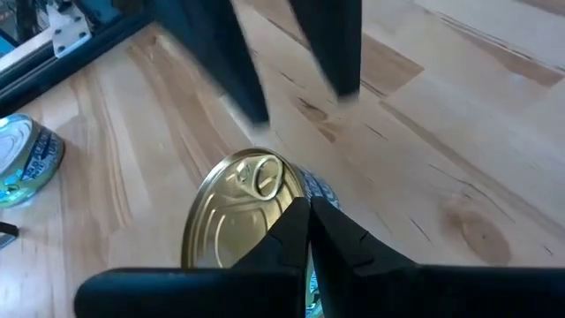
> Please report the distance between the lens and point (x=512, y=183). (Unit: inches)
Roughly 5.9 in from the viewpoint.
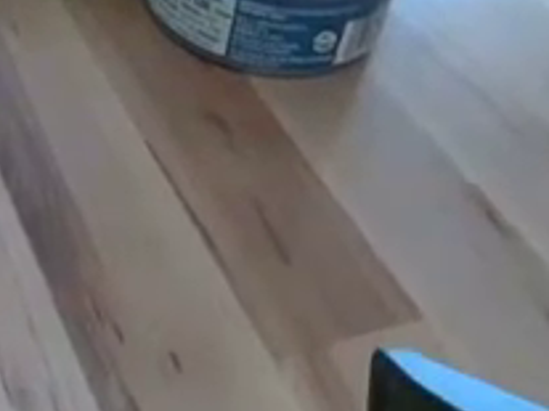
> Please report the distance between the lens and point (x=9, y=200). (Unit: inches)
Roughly 8.9 in from the viewpoint.
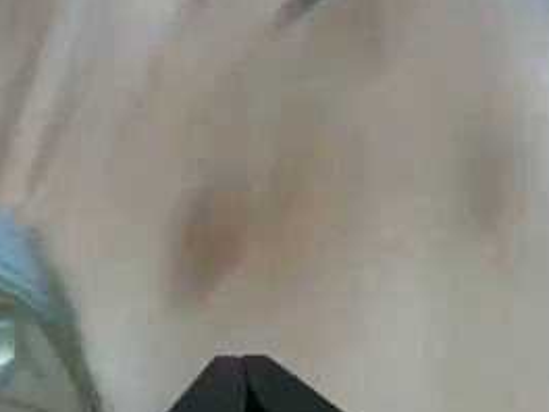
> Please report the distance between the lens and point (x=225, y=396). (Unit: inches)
Roughly 3.4 in from the viewpoint.
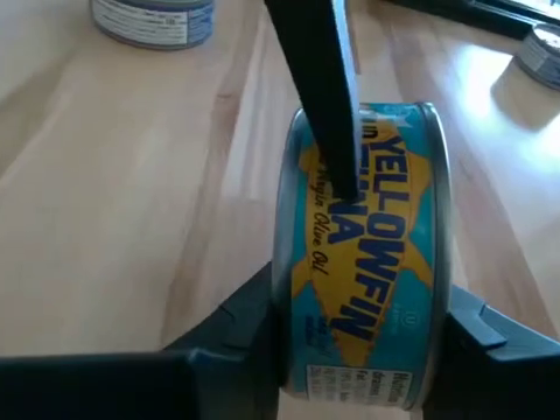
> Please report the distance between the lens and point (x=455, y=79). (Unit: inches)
Roughly 13.2 in from the viewpoint.
